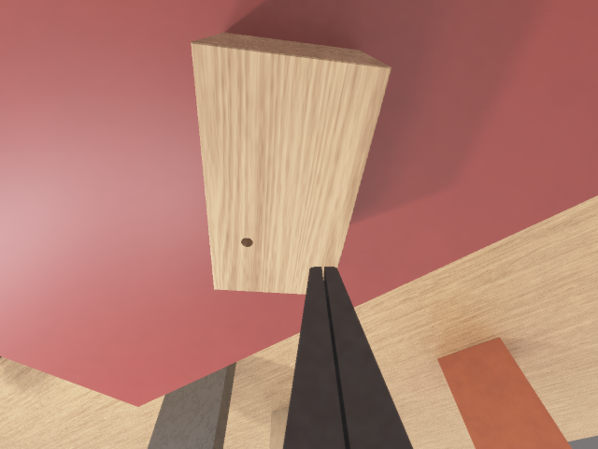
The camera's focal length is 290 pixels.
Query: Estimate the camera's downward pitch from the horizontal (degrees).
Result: 54 deg
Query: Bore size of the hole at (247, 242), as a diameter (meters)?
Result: 0.007 m
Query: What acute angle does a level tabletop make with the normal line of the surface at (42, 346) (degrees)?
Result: 90 deg
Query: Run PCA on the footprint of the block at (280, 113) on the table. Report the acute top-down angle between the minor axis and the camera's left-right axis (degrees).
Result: 8 deg
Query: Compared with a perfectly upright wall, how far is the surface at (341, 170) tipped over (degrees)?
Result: 90 deg
